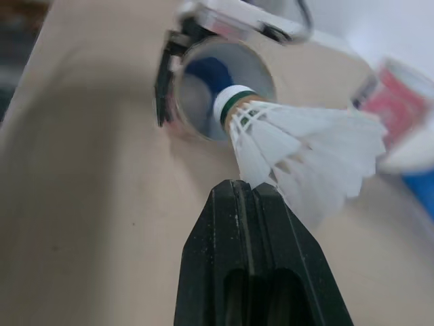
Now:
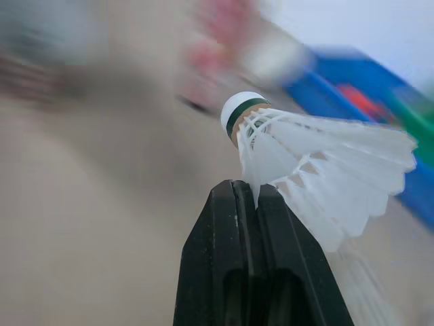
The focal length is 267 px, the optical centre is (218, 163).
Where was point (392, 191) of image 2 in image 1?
moved
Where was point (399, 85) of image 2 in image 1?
out of view
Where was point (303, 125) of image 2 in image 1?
moved
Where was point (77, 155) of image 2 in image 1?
[195, 199]
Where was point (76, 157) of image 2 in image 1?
[193, 202]
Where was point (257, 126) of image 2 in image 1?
moved
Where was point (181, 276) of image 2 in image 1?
on the gripper
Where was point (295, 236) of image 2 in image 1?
on the gripper
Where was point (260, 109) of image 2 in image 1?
moved
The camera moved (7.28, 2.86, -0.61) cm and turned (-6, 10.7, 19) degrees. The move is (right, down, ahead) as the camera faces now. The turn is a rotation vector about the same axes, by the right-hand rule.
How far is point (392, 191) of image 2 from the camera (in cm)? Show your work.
Same point in image 1: it moved, so can't triangulate
Depth by eye ≈ 11.9 cm
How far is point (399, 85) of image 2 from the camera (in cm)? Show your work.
Same point in image 1: out of view, so can't triangulate
Depth by eye ≈ 48.0 cm
